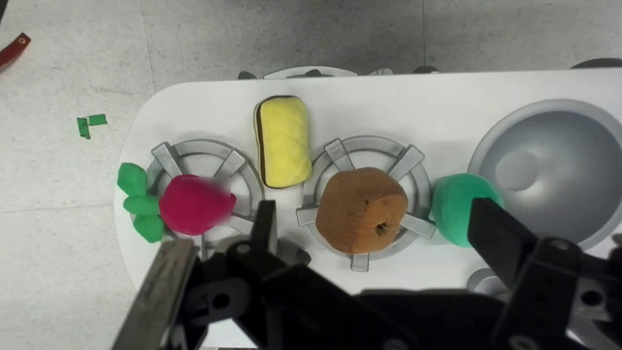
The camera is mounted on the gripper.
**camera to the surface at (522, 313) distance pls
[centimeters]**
approximately 7.8 centimeters

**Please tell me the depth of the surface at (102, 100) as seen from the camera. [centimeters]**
approximately 84.5 centimeters

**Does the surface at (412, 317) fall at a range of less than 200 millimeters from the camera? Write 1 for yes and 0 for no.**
1

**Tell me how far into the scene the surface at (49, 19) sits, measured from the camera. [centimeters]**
approximately 81.5 centimeters

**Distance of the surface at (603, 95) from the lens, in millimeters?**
approximately 334 millimeters

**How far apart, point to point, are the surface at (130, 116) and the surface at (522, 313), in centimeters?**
approximately 92.1 centimeters

